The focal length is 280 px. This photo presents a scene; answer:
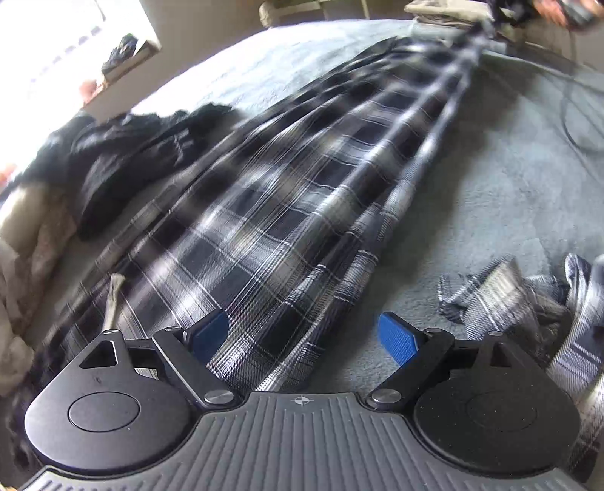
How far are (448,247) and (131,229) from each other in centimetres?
31.3

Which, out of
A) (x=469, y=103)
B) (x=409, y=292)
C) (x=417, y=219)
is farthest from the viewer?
(x=469, y=103)

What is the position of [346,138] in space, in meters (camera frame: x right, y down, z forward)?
(0.043, -0.108, 0.261)

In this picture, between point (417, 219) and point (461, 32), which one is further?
point (461, 32)

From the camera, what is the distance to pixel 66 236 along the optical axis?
0.336 metres

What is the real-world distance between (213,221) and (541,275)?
261mm

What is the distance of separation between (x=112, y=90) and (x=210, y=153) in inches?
59.57

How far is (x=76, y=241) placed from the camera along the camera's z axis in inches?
12.91

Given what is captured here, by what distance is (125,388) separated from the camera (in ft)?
0.186

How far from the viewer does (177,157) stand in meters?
0.324

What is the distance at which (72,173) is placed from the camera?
0.320 meters

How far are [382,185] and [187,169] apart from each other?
0.225 metres

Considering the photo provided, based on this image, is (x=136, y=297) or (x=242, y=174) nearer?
(x=136, y=297)

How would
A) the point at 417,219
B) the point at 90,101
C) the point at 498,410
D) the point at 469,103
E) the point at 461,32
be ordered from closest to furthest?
the point at 498,410
the point at 417,219
the point at 469,103
the point at 461,32
the point at 90,101

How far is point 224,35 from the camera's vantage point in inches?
52.86

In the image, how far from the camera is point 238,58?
677 mm

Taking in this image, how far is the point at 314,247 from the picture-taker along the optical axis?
7.58 inches

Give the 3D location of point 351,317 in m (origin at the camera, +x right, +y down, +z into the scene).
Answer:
(0.029, 0.041, 0.160)

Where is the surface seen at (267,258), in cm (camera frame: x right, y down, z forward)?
(-2.5, 0.7, 19.8)

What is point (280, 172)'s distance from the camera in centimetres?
25.7

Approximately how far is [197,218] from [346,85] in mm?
260

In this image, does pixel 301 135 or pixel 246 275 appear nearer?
pixel 246 275

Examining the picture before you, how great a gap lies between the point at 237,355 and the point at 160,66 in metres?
1.761
